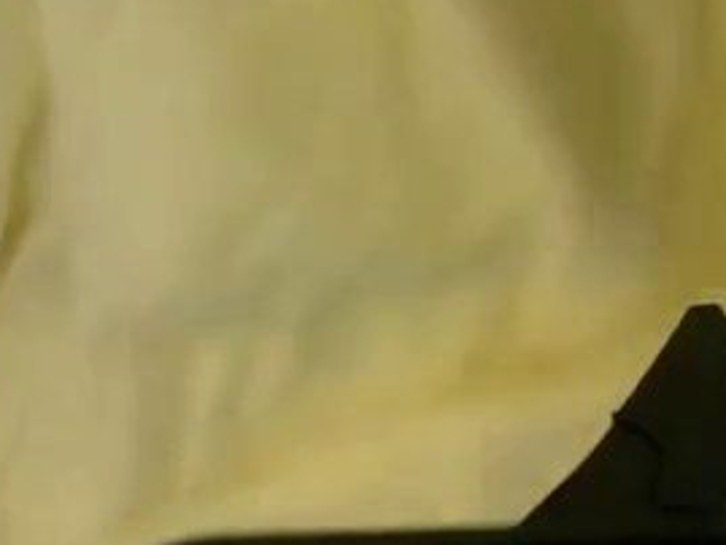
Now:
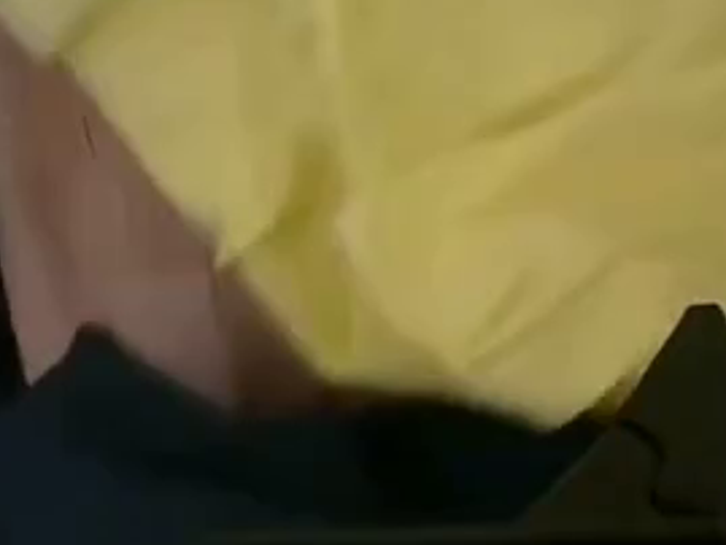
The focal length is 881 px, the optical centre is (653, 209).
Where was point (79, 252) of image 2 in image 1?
out of view
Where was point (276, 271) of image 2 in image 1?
out of view
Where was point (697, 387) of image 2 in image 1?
on the gripper
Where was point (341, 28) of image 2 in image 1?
out of view
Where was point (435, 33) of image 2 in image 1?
out of view
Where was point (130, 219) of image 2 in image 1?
out of view
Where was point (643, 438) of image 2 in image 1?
on the gripper
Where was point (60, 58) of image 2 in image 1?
out of view
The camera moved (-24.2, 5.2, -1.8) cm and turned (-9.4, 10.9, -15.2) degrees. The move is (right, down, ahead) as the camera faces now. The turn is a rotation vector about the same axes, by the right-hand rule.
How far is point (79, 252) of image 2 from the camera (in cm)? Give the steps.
Match in image 1: out of view, so can't triangulate
Depth ≈ 33.8 cm
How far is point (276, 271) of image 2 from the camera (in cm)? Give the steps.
Match in image 1: out of view, so can't triangulate
Depth ≈ 29.3 cm
